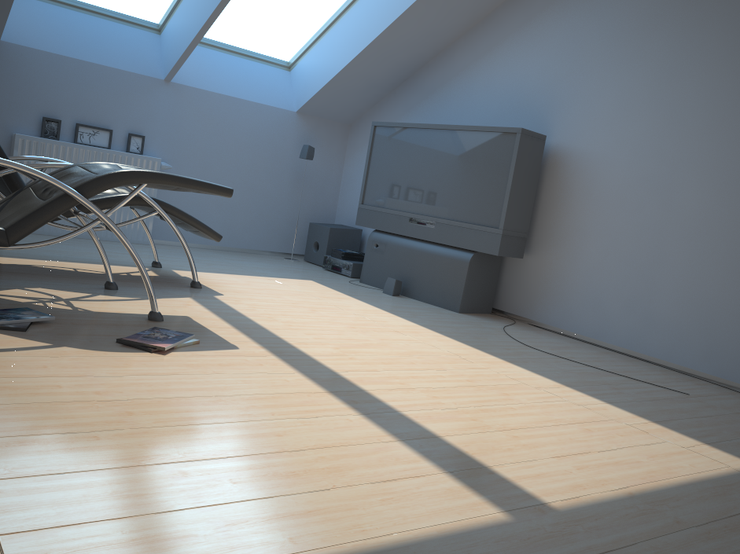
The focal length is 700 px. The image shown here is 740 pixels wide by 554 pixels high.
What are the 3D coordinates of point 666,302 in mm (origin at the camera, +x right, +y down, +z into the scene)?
(1928, 164, 4517)

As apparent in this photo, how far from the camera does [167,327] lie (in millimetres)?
3305

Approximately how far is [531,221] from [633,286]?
105 centimetres

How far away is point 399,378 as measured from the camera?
3.07 meters

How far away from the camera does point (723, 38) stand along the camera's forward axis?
4.33 metres

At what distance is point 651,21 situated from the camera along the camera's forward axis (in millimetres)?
4743

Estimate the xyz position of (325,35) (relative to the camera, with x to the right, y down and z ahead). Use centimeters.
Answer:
(-43, -235, 681)

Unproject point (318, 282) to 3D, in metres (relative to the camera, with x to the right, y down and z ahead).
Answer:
(-0.42, 0.05, 5.81)

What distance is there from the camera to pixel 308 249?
7221 mm

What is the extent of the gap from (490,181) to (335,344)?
2.32 metres

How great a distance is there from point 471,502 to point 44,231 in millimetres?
5125

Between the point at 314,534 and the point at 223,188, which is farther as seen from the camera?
the point at 223,188

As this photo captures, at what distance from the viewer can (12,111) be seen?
571cm

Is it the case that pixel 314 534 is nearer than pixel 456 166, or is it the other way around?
pixel 314 534

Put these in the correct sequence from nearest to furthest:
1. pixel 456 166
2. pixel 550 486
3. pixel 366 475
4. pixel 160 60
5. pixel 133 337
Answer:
pixel 366 475
pixel 550 486
pixel 133 337
pixel 456 166
pixel 160 60

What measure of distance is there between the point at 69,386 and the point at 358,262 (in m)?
4.51

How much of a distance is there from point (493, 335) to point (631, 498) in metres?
2.56

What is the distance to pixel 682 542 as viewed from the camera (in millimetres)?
1836

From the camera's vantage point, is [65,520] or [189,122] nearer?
[65,520]

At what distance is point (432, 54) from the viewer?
6493 millimetres

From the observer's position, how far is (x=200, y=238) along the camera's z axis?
6.84 metres

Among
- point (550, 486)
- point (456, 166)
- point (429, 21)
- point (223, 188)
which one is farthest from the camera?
point (429, 21)

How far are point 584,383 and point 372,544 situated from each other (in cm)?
234
